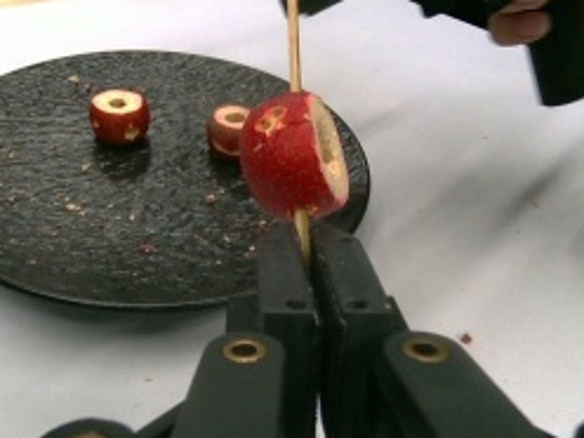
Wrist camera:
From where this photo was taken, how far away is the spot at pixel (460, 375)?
6.6 cm.
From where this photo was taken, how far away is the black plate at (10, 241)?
18.7 cm.
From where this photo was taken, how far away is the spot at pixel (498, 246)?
26.4 cm.
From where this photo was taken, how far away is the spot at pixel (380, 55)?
43.0 cm.
